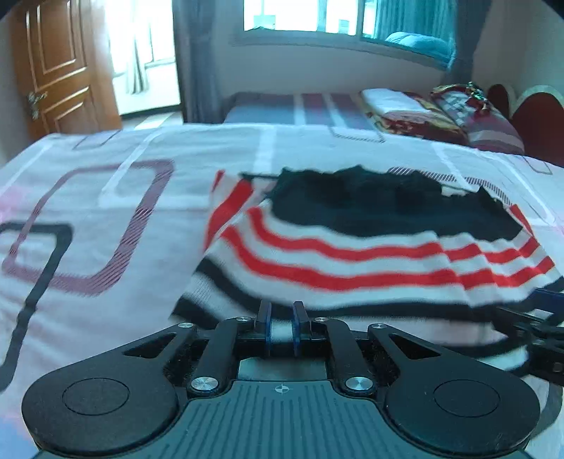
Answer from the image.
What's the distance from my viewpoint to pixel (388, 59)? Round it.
Around 56 in.

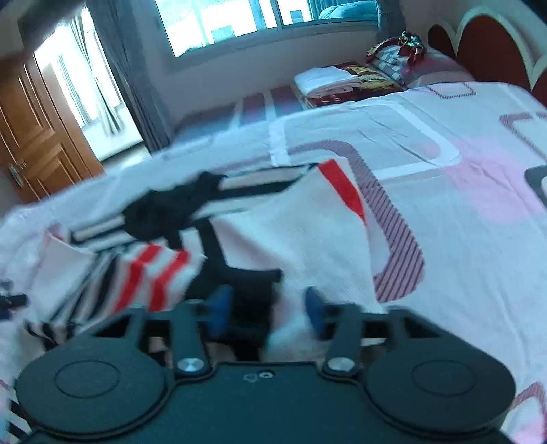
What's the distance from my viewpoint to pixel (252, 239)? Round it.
Around 9 in.

